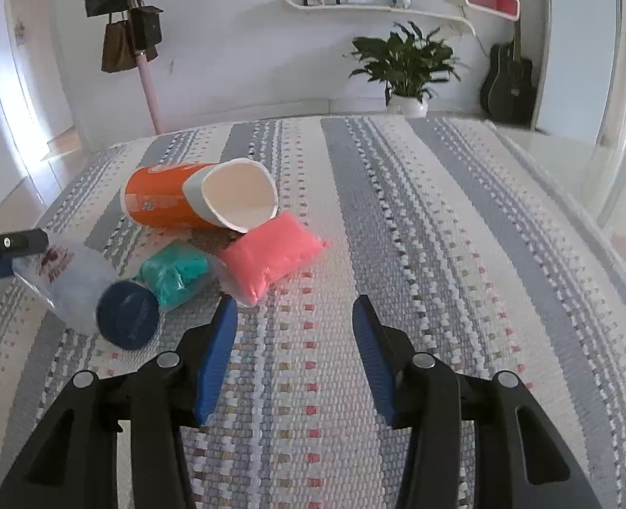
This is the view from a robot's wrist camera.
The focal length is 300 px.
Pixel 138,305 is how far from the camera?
14.5 cm
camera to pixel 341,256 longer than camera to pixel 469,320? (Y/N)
Y
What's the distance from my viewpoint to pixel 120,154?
35.3 cm
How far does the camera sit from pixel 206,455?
11.5 cm
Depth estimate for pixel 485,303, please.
16.9 cm
